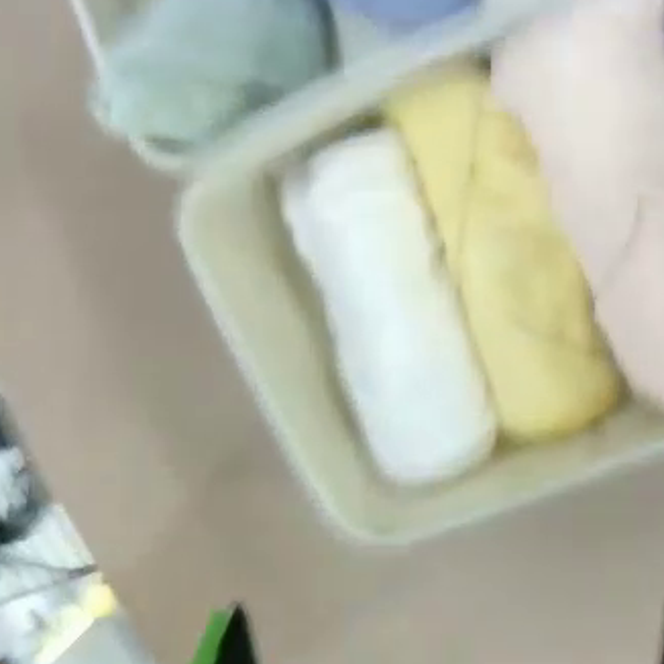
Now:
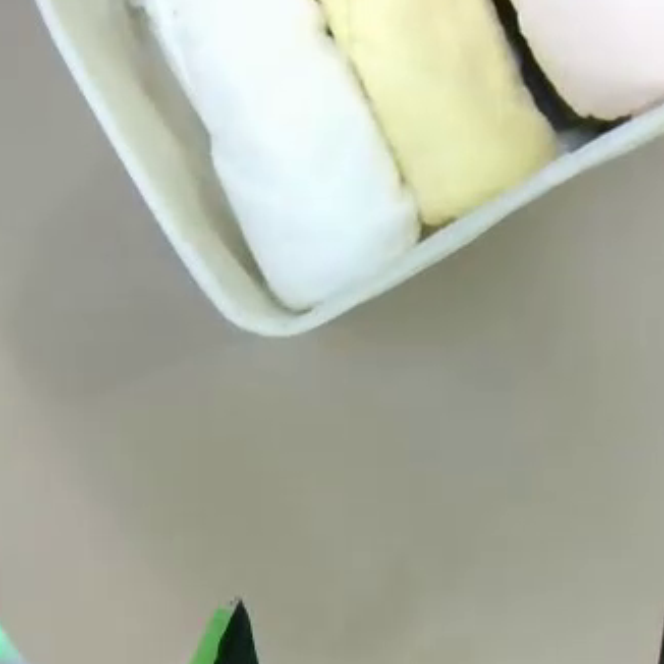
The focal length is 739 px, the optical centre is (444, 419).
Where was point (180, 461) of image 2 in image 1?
[292, 538]
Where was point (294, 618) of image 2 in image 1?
[364, 660]
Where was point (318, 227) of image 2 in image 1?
[417, 434]
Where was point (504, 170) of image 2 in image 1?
[569, 411]
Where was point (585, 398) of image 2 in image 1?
[619, 547]
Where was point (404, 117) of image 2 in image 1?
[496, 354]
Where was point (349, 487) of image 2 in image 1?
[421, 580]
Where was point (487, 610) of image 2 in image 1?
out of view
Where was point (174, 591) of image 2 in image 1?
[274, 625]
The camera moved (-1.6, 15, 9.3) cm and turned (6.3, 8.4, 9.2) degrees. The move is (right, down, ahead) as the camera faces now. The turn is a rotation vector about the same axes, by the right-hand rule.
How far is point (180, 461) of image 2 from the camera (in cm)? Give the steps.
In image 1: (292, 538)
Lens distortion: too large to triangulate
Estimated depth: about 42.9 cm
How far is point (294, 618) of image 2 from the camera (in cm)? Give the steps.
In image 1: (364, 660)
Lens distortion: too large to triangulate
Estimated depth: about 45.7 cm
